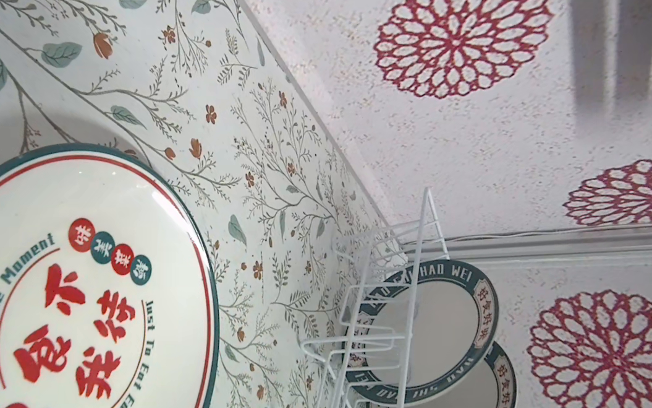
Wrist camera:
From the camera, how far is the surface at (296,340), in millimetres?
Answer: 441
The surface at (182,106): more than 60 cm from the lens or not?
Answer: nope
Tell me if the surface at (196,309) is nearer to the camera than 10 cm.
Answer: nope
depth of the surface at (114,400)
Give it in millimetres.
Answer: 224
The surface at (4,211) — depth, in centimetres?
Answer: 17.0
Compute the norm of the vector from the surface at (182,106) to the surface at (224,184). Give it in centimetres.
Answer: 7.5
